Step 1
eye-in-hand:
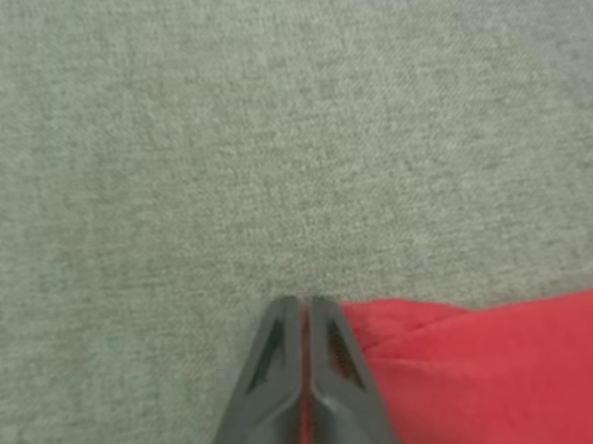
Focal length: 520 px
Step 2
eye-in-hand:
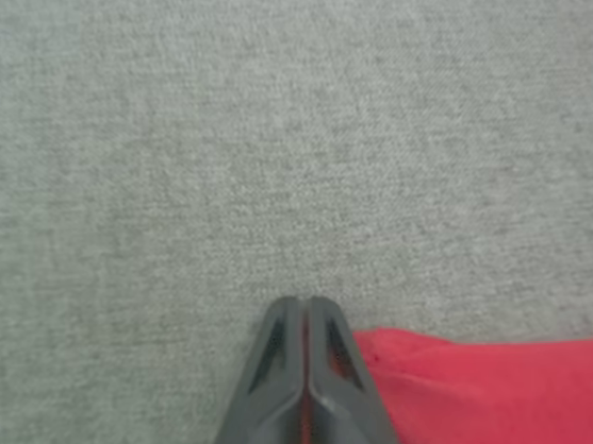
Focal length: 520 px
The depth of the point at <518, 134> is 12 cm.
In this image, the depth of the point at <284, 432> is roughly 7 cm.
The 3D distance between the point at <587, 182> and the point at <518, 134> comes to 2 cm.
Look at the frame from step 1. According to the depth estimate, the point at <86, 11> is 11 cm from the camera.
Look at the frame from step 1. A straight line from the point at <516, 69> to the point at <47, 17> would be 10 cm long.
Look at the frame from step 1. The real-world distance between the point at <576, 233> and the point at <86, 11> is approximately 11 cm.
